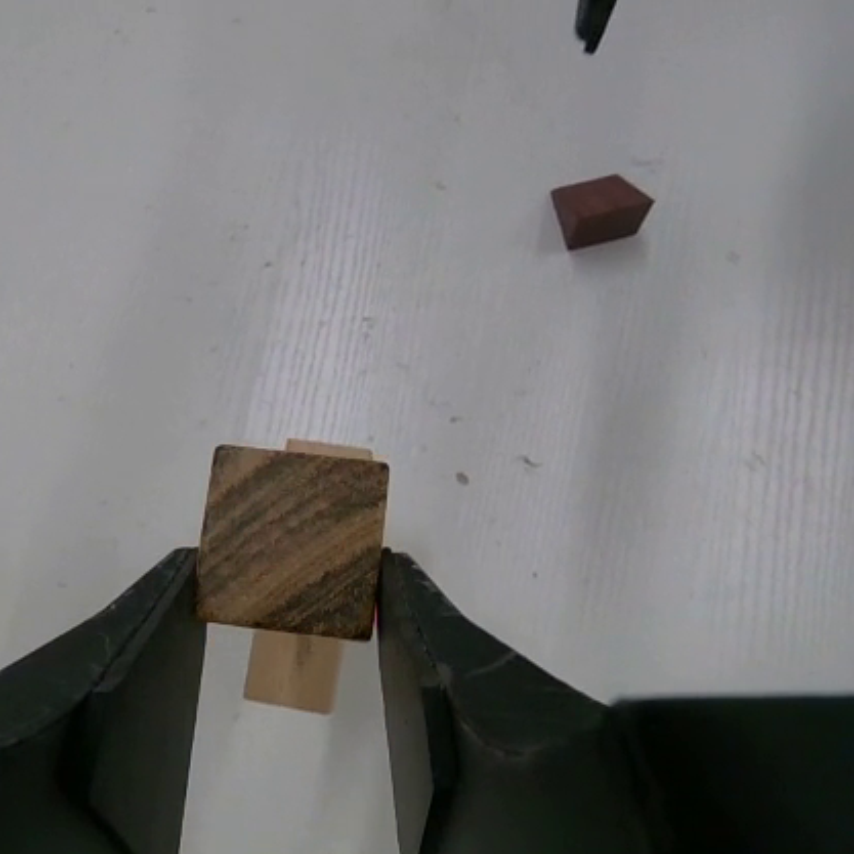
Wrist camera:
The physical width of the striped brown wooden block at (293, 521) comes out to 2.9 centimeters.
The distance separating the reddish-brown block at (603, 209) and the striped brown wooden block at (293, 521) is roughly 24.3 centimeters.
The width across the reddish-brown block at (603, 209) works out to 3.5 centimeters.
